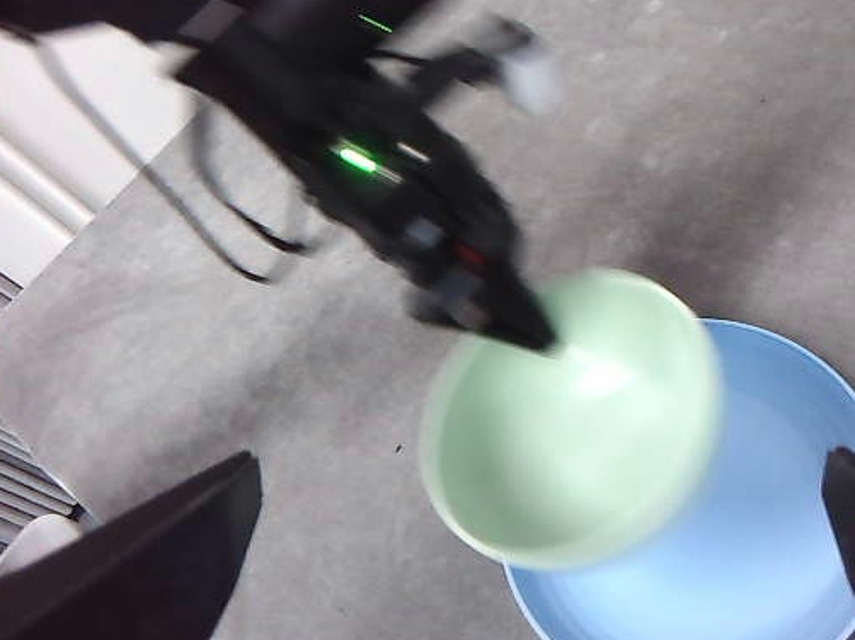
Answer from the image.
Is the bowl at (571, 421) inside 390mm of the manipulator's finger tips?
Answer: Yes
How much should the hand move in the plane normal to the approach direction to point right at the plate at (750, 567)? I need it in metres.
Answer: Right by 0.101m / down by 0.190m
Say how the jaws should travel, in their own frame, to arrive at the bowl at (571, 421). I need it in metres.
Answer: Right by 0.014m / down by 0.121m / forward by 0.218m
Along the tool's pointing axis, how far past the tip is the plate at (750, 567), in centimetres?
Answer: 19.7cm
